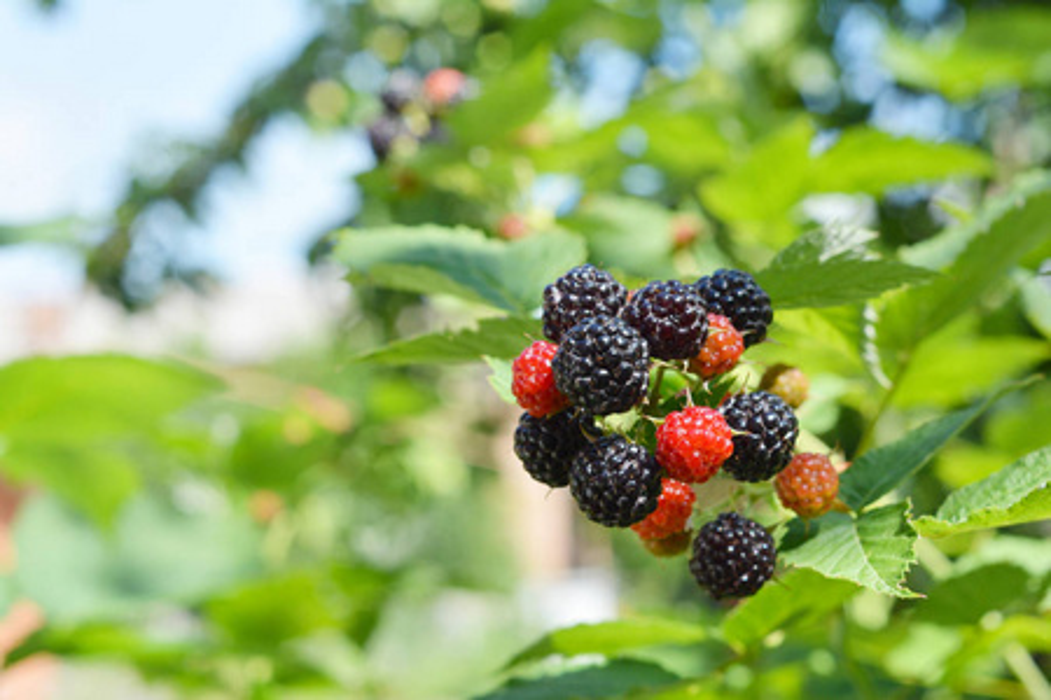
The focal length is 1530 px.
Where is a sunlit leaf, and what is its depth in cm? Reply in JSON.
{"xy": [458, 262], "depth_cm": 28.4}
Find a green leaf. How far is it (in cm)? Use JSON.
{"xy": [827, 171], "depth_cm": 38.1}
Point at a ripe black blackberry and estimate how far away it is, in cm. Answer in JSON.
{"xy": [603, 365], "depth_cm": 20.9}
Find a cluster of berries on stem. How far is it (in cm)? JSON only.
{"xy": [666, 418], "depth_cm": 22.1}
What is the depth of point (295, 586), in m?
0.419
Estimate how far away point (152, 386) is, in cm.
37.2
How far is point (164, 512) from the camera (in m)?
0.515
